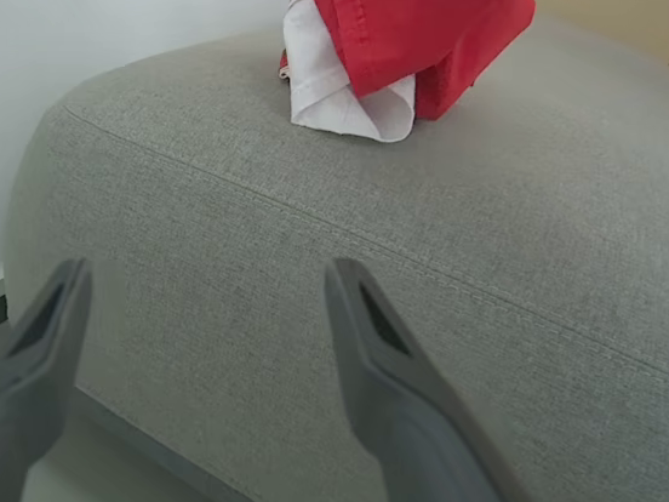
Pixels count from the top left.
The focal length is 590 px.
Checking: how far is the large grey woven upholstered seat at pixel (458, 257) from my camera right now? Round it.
14 inches.

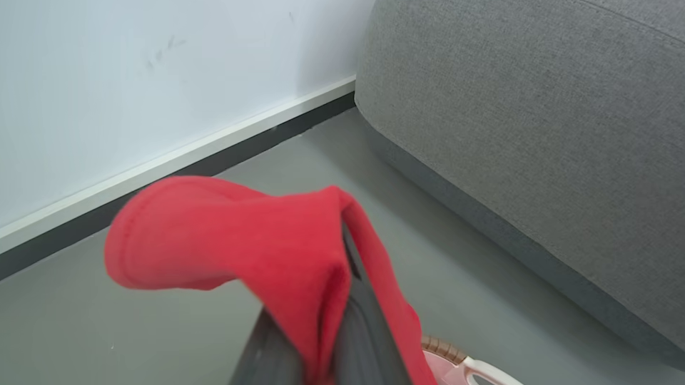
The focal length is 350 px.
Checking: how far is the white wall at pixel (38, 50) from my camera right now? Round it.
12 inches.

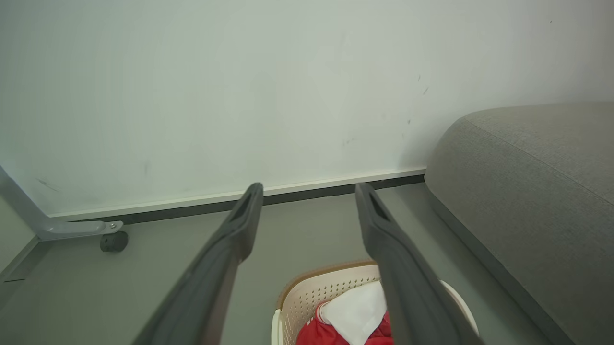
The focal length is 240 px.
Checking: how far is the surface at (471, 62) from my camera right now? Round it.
25 inches.

